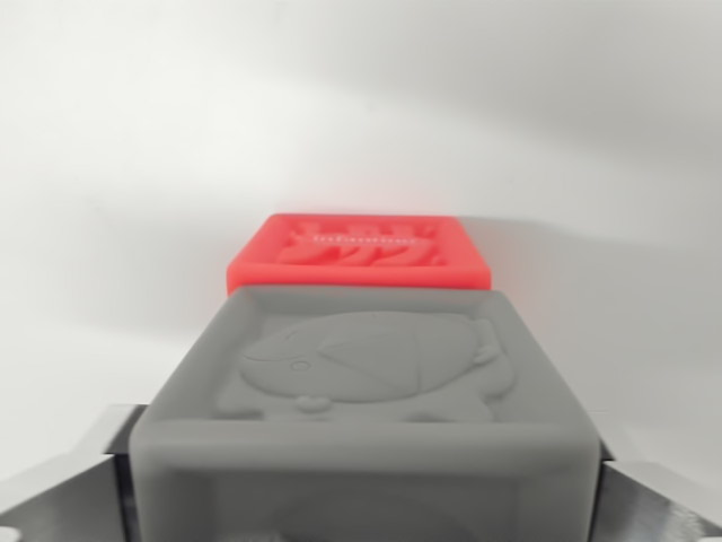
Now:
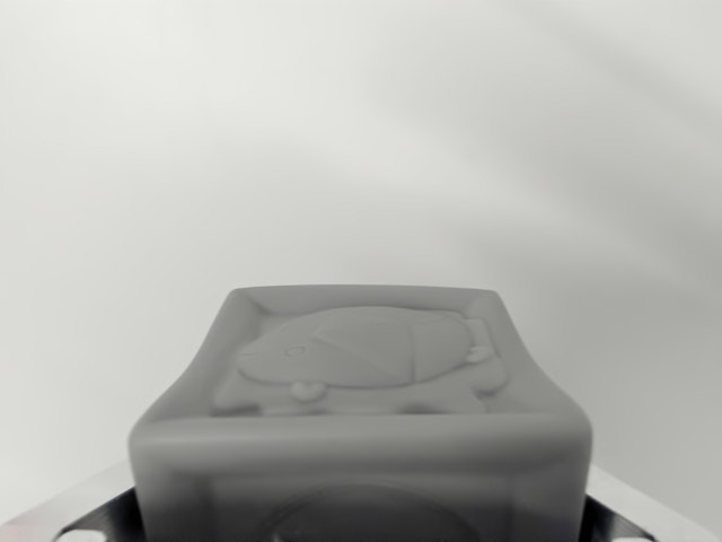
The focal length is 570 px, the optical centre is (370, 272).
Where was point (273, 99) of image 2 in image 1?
out of view
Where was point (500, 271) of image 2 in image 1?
out of view
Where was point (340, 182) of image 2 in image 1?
out of view
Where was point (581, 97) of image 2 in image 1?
out of view
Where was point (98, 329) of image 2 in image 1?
out of view
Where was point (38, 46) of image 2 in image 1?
[647, 391]
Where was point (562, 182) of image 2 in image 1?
out of view
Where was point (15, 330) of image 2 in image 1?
out of view
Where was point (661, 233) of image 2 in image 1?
out of view
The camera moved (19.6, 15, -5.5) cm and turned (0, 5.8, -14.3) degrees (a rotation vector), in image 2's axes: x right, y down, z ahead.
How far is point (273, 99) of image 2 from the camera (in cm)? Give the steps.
Match in image 1: out of view, so can't triangulate
Depth by eye ≈ 24.8 cm
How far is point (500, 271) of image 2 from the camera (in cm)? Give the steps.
Match in image 1: out of view, so can't triangulate
Depth by eye ≈ 27.0 cm
